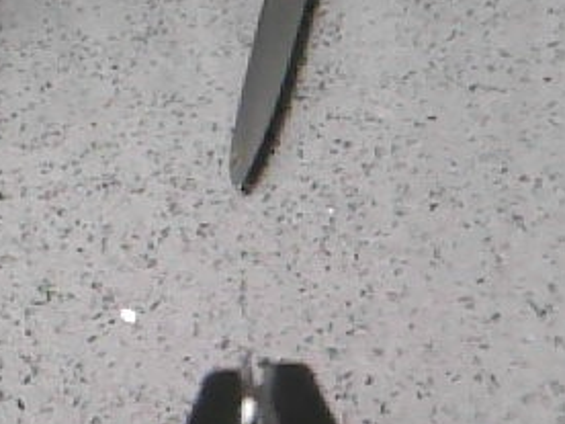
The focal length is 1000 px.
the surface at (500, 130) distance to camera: 277 millimeters
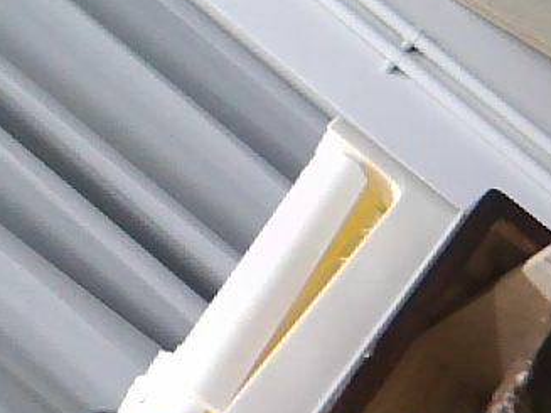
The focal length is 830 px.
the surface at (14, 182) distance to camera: 882 millimeters
